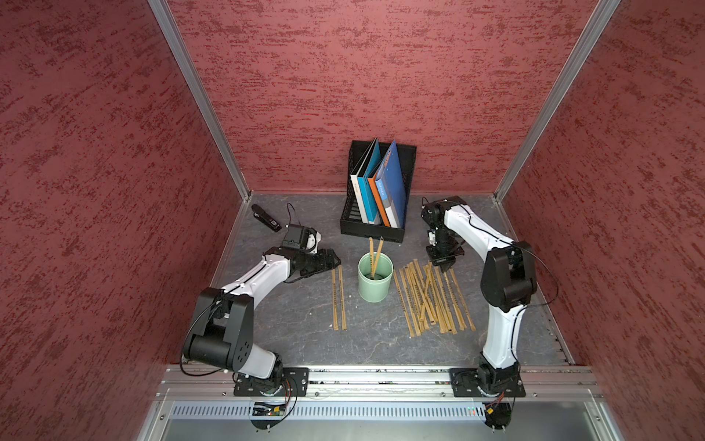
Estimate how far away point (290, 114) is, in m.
0.96
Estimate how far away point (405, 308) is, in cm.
89.5
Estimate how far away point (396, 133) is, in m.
1.01
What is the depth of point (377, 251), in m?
0.85
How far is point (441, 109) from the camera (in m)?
0.94
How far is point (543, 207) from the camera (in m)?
0.98
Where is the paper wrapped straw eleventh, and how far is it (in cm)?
(432, 321), 84.9 cm
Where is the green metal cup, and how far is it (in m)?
(376, 290), 0.867 m
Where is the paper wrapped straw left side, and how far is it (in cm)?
(344, 327), 85.4 cm
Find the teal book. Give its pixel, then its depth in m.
(367, 196), 0.911 m
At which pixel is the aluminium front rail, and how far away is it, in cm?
(582, 383), 77.3 cm
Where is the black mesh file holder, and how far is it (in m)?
(351, 222), 1.024 m
